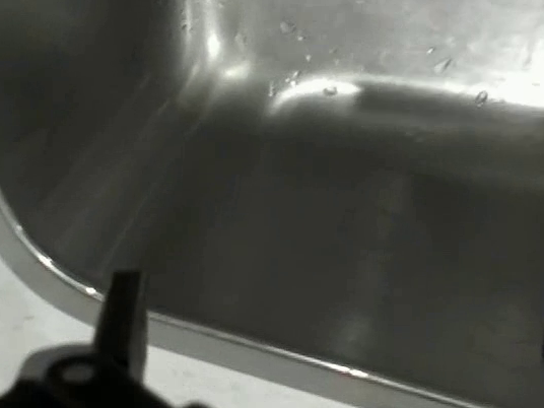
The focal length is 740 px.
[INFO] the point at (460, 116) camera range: 0.550 metres
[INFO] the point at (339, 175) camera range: 0.526 metres
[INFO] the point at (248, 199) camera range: 0.504 metres
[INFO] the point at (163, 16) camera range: 0.518 metres
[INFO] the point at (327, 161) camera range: 0.533 metres
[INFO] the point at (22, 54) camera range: 0.398 metres
